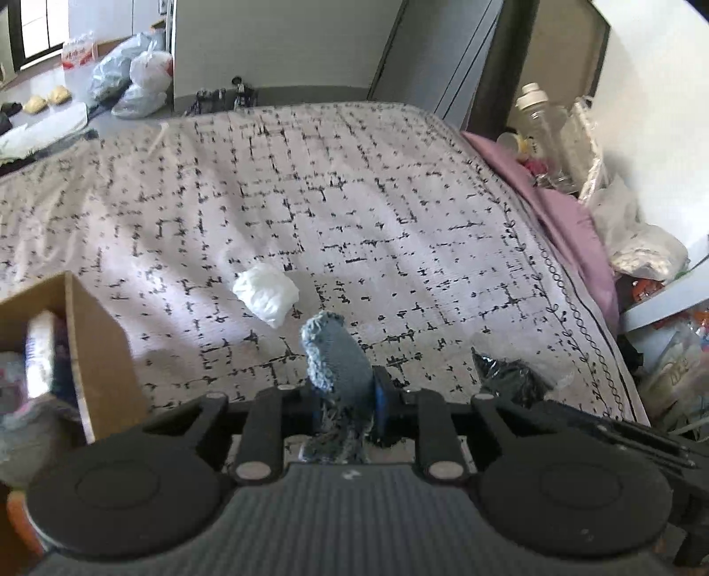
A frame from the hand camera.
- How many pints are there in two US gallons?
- There are 16 US pints in two US gallons.
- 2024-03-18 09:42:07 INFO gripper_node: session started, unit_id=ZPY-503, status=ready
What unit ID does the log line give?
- The unit ID is ZPY-503.
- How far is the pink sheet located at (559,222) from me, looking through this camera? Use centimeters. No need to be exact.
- Roughly 43 cm.
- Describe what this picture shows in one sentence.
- A black gripper holds a fuzzy grey-blue item above a bed-like surface covered with a patterned cloth, with a cardboard box on the left and plastic bags and a clear bottle around the edges.
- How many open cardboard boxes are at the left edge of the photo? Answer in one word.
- One
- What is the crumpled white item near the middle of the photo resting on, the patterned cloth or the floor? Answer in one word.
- Cloth
